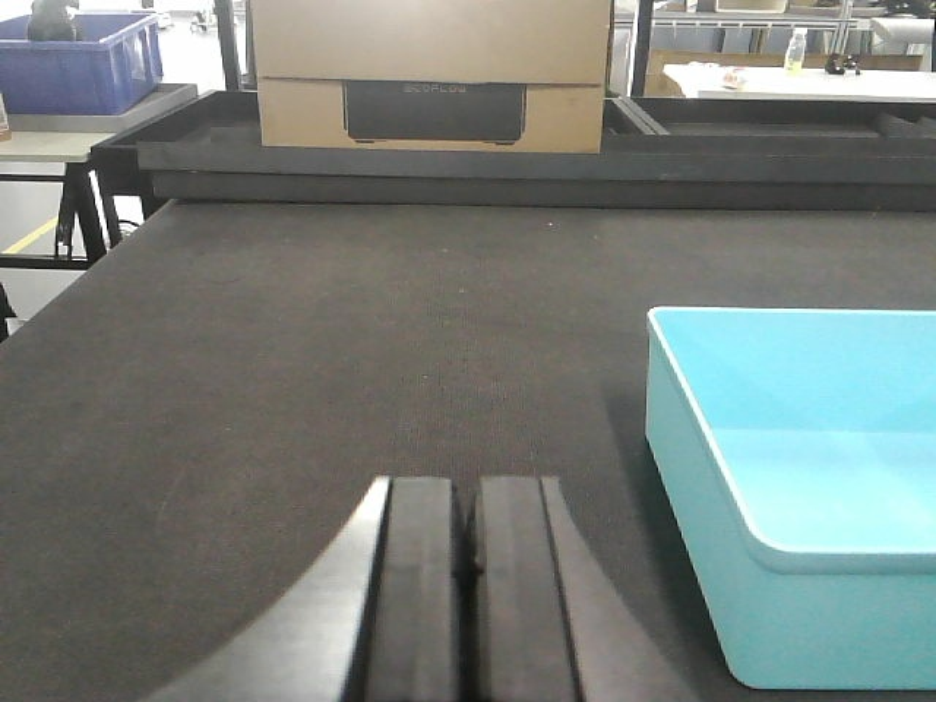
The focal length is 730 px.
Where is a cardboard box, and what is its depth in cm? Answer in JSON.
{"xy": [366, 73], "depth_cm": 90.1}
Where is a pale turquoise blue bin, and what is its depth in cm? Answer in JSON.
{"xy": [791, 417], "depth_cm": 53.8}
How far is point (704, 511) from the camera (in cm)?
39.3
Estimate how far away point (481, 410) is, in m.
0.556
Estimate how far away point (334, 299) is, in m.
0.719
